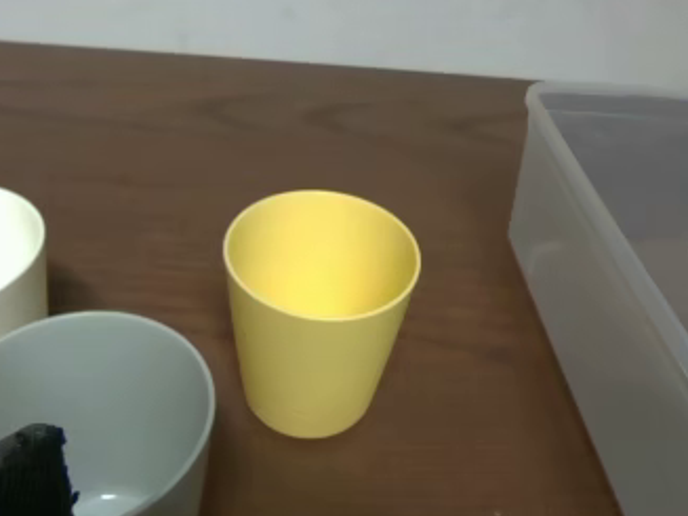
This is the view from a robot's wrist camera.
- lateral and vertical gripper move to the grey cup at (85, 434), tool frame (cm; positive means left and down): (10.5, 10.4)
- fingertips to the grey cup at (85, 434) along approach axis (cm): 11.1
